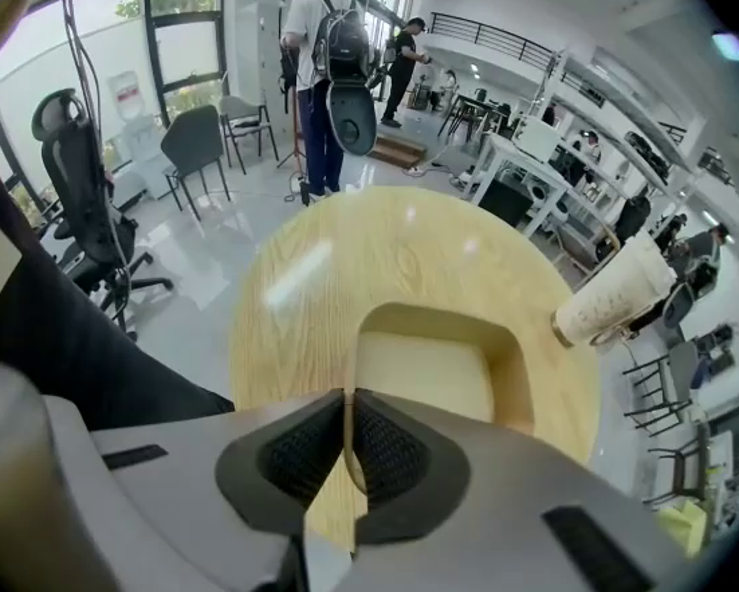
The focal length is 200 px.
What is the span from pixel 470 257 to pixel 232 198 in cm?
190.7

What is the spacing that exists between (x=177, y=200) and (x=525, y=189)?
297.4 centimetres

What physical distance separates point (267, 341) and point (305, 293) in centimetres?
6.7

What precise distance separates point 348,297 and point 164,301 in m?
1.36

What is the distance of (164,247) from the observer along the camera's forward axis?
1.04m

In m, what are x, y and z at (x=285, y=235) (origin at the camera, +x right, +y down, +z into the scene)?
(-0.121, -0.087, 0.268)

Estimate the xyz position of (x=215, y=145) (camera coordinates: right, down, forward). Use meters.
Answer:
(-1.025, -1.024, 0.940)

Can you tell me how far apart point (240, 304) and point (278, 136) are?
3006 millimetres

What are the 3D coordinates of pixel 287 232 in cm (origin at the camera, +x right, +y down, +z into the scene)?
(-11.9, -9.3, 27.3)

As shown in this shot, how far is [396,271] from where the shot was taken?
26.2cm

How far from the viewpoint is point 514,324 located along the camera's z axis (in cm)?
25.0

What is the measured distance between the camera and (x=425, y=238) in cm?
31.4

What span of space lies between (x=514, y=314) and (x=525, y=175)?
7.921ft

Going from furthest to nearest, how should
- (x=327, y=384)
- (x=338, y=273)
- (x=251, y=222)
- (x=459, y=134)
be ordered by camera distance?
(x=459, y=134) > (x=251, y=222) > (x=338, y=273) > (x=327, y=384)

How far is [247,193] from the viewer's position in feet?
4.80

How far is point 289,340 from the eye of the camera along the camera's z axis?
0.623 feet

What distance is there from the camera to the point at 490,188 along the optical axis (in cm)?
139.0

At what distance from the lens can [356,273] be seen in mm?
247

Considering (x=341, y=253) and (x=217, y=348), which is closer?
(x=341, y=253)

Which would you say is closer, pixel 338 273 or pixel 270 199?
pixel 338 273

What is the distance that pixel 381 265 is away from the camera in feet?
0.86

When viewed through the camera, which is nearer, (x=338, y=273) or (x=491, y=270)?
(x=338, y=273)

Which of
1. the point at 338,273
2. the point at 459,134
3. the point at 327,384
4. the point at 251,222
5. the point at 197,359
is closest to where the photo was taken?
the point at 327,384
